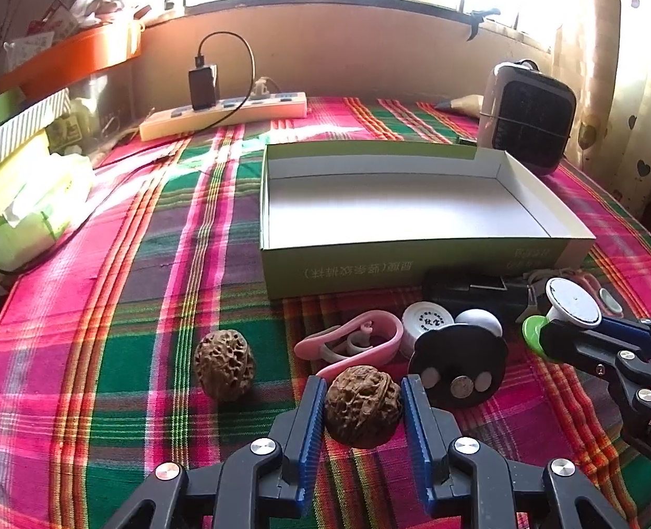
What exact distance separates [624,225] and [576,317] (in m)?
0.328

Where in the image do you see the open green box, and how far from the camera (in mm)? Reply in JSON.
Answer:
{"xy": [415, 261], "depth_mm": 173}

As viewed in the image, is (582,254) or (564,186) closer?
(582,254)

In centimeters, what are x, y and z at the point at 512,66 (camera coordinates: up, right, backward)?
(23.5, 20.0, -27.0)

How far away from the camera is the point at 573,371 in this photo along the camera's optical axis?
0.455ft

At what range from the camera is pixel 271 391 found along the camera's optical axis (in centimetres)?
13.9

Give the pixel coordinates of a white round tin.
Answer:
(428, 321)

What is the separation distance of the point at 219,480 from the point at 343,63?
0.664 metres

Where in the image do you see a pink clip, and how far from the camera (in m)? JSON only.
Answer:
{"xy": [357, 334], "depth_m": 0.145}

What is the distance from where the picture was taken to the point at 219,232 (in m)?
0.225

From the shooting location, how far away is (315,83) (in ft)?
1.867

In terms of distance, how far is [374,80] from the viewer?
22.53 inches

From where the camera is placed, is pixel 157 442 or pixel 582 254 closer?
pixel 157 442

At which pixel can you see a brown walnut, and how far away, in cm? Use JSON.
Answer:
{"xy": [363, 408], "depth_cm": 9.6}

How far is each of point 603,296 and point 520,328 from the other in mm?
73

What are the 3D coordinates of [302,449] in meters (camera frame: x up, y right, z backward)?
(-0.048, -0.007, -0.075)

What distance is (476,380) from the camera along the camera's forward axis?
0.124 metres

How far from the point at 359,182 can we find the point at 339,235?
79 millimetres

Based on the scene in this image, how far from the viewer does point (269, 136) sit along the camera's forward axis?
366mm

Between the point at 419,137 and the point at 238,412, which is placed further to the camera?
the point at 419,137

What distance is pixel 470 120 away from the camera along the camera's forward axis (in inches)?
19.71
